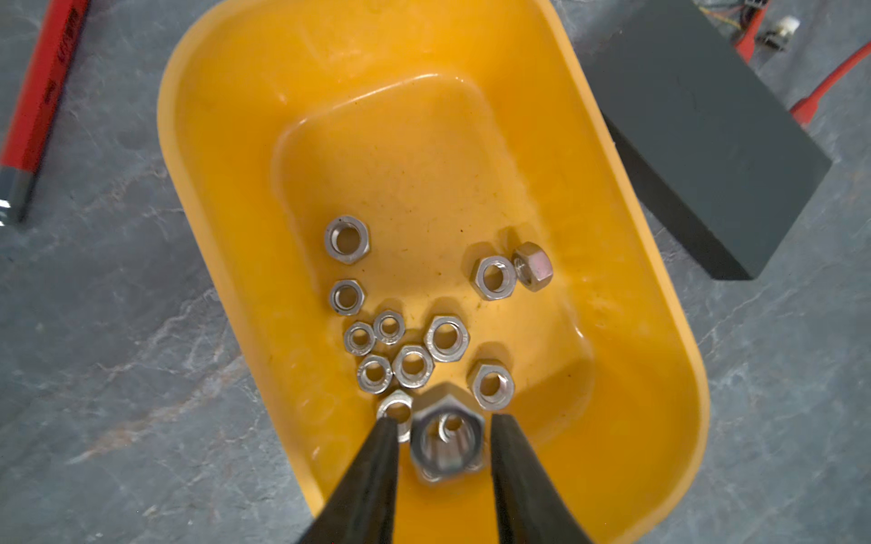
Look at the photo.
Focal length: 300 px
### width of the small silver hexagonal metal nut @ (497, 261), in centimeters? Don't use digits.
Three centimetres

### what is distance of the small silver hexagonal metal nut @ (497, 261) to the camera
(in centimeters) Don't use digits.
Eighteen centimetres

### Tell me the distance from the viewpoint to the shiny silver hex nut @ (533, 267). (in centimeters) Don't use digits.
Seventeen centimetres

